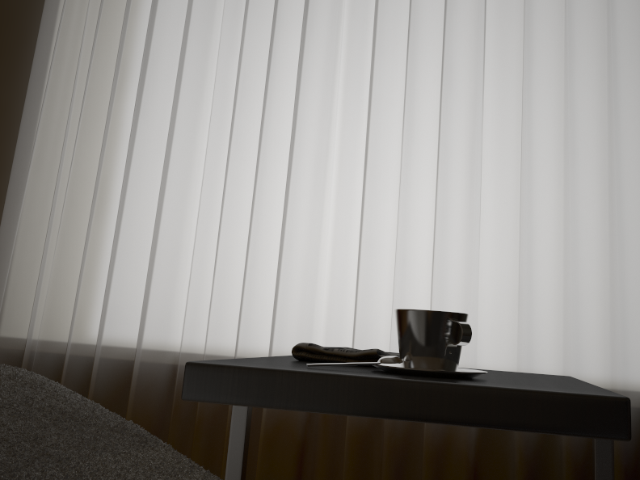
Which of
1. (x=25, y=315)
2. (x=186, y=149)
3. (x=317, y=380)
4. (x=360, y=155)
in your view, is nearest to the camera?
(x=317, y=380)

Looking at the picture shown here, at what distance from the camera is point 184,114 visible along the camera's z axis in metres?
2.24

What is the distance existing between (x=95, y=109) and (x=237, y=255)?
75 cm

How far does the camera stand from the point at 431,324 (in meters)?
0.90

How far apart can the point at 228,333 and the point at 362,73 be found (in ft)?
2.79

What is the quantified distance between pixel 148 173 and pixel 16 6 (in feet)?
3.36

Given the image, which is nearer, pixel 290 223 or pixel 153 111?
pixel 290 223

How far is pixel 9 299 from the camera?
2372 mm

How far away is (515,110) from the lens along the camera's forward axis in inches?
74.7

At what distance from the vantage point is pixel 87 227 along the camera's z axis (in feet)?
7.56

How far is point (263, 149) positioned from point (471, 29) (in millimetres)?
700

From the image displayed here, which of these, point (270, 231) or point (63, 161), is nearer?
point (270, 231)

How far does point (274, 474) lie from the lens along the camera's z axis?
6.46 feet

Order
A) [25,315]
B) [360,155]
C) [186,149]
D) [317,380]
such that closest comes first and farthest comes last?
[317,380], [360,155], [186,149], [25,315]

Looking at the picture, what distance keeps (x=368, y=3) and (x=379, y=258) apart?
0.78m

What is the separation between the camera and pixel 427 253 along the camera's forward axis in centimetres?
194

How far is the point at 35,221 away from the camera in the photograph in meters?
2.42

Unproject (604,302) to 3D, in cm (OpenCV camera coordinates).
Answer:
(70, 15, 175)

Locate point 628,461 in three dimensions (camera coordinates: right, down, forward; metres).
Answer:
(0.71, 0.50, 1.66)

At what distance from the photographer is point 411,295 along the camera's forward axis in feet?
6.31

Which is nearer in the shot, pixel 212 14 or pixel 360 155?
pixel 360 155

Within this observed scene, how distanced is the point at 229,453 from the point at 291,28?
1453 millimetres

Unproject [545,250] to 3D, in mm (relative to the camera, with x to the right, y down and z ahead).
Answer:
(581, 26, 1823)
